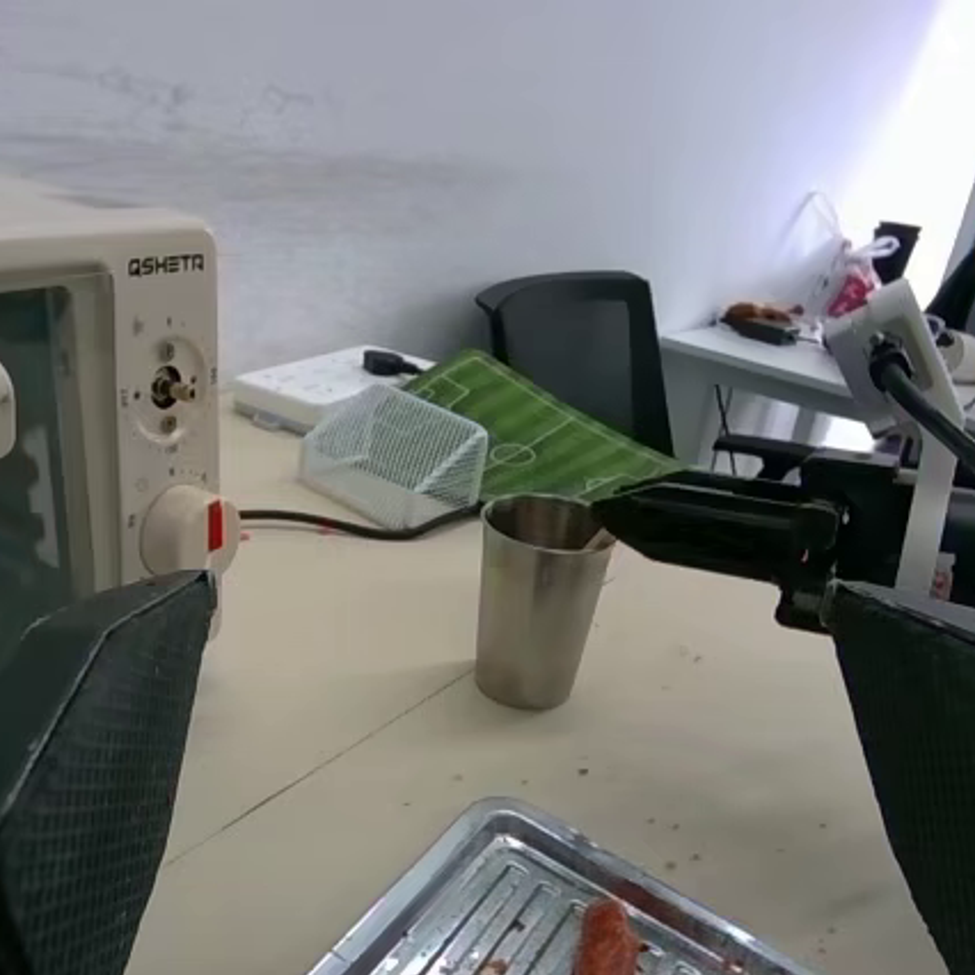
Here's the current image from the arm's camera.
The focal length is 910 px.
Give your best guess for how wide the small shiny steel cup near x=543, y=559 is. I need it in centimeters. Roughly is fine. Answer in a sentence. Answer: Measured across, the small shiny steel cup near x=543, y=559 comes to 5 cm.
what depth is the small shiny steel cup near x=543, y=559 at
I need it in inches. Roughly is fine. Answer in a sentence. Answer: The small shiny steel cup near x=543, y=559 appears at a camera distance of 15 in.
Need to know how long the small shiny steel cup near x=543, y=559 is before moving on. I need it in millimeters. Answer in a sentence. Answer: From one end to the other, the small shiny steel cup near x=543, y=559 is roughly 98 mm.
